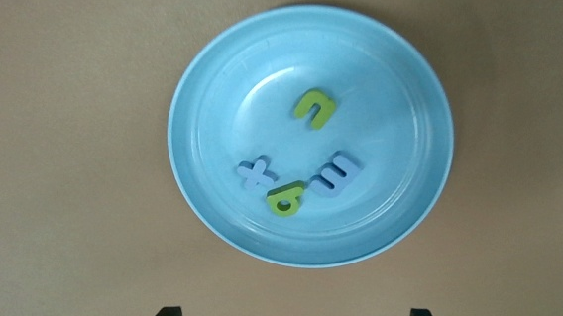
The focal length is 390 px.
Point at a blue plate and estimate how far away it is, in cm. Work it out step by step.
Pixel: (254, 157)
Edges: (168, 136), (452, 136)
Span in the image = 452 - 168 = 284 px
Real span ≈ 19.5 cm
Depth = focal length * real span / span in the image = 390 * 19.5 / 284 = 26.8 cm
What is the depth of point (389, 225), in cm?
31.0
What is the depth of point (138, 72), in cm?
27.0
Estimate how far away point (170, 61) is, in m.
0.267
